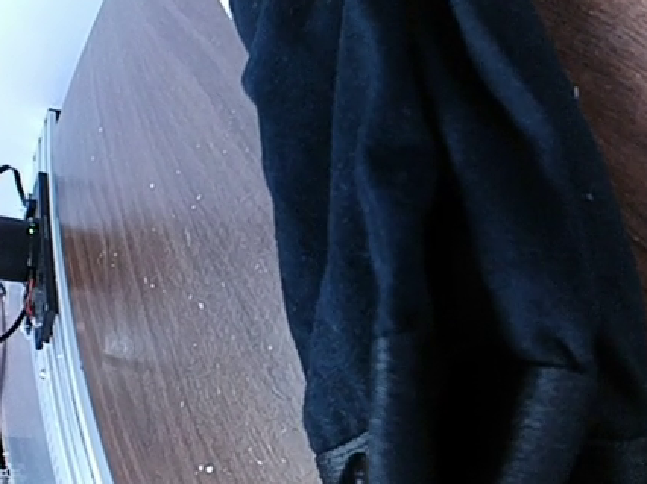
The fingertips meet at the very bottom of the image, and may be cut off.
Q1. camera view, up or down, to get the fingers pointed at the black cloth at (x=462, y=284)
A1. Up.

Q2. In the approach direction, what's the distance between the fingertips and the black cloth at (x=462, y=284) (cm)?
A2. 1.3 cm.

Q3. Quick one: lateral offset from the jaws to the black cloth at (x=462, y=284) (cm)?
A3. Right 0.9 cm.

